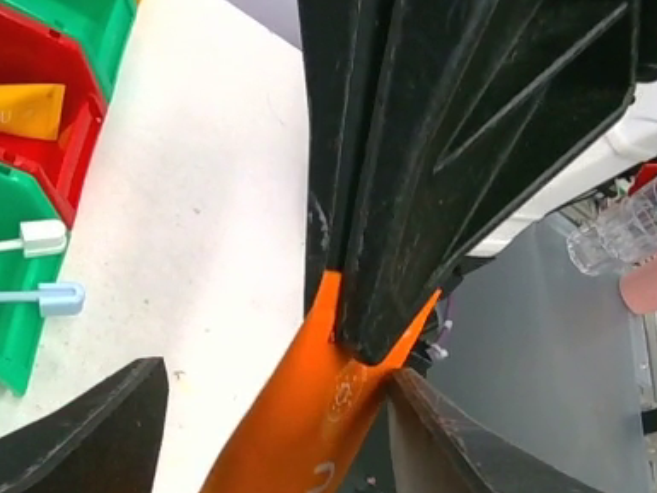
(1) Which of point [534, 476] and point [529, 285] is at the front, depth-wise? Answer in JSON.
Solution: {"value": "point [534, 476]"}
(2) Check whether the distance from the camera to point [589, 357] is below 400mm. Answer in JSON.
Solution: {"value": false}
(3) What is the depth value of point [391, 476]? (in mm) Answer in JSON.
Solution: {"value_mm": 574}
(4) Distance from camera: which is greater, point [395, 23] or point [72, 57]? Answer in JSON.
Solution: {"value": "point [72, 57]"}
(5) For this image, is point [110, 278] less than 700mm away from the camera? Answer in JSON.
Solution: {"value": true}
